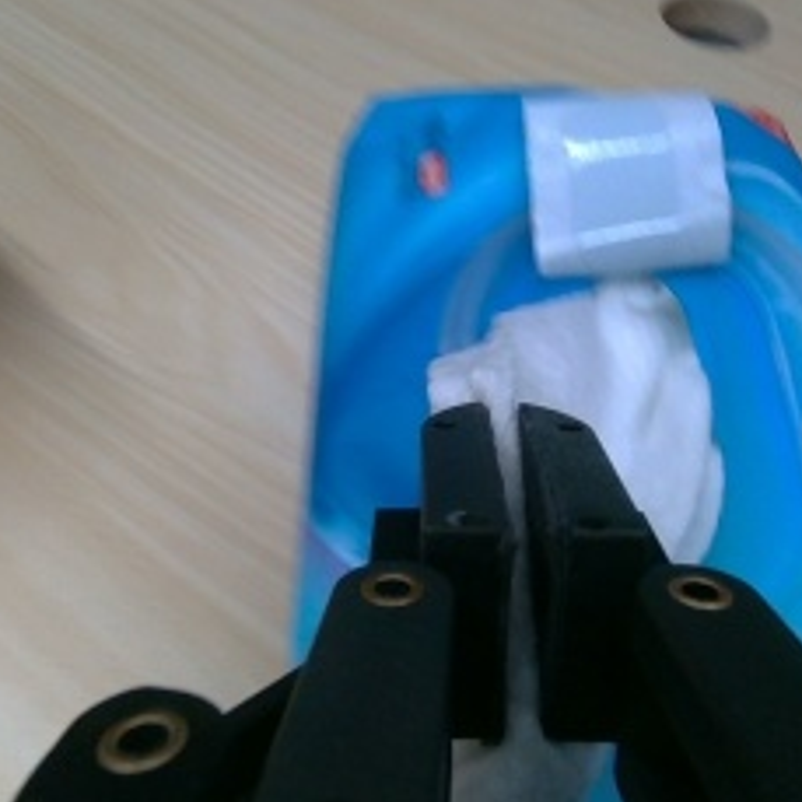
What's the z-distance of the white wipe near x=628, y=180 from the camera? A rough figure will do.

15 centimeters.

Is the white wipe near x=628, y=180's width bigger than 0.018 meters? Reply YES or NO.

YES.

